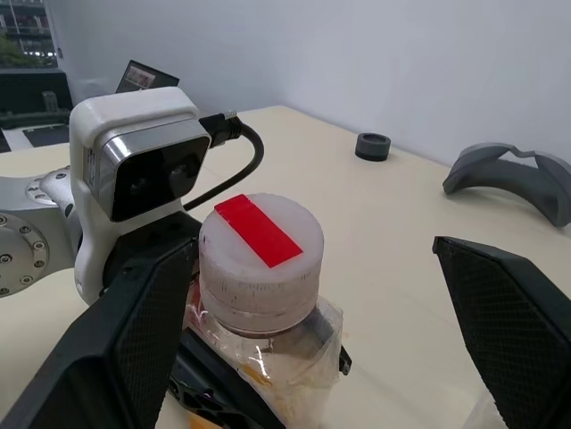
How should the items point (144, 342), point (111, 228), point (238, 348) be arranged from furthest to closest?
point (111, 228) > point (238, 348) > point (144, 342)

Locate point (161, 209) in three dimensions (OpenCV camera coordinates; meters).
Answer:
(-0.059, -0.003, 0.168)

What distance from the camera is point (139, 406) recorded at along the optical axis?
0.064 m

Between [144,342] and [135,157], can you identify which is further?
[135,157]

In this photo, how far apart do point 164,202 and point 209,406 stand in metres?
0.087

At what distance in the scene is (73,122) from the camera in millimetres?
123

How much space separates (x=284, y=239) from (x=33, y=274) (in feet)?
0.552

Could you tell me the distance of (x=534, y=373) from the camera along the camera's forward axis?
6.3 cm

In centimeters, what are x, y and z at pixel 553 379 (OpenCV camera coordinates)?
(4.7, 2.8, 6.0)

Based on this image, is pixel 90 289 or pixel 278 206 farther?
pixel 90 289

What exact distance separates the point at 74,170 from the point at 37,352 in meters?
0.211

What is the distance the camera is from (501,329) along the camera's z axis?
0.073 meters

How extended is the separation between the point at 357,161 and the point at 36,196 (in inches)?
21.63

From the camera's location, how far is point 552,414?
6.2 cm

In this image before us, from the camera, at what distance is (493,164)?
1.677 feet

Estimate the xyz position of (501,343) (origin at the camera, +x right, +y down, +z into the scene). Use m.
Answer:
(0.046, 0.027, 0.073)

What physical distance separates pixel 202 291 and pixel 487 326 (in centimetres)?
7.9

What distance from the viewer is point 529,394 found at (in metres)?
0.065

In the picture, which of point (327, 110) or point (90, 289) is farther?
point (327, 110)

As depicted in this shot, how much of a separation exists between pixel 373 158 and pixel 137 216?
0.563 meters

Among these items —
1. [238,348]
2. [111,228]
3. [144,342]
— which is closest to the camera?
[144,342]

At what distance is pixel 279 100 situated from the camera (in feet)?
3.005

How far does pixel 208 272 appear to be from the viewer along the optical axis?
0.103 meters
